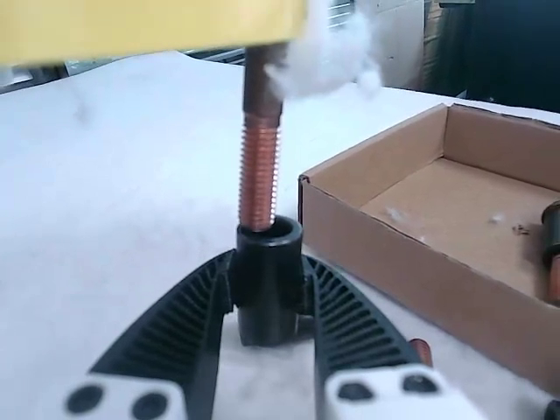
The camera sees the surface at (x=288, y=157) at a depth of 13.2 in.
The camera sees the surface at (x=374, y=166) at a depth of 9.5 in.
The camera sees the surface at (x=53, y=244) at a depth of 9.7 in.
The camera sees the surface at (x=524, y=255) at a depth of 8.2 in.
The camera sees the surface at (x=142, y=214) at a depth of 10.6 in.
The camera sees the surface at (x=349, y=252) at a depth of 7.7 in.
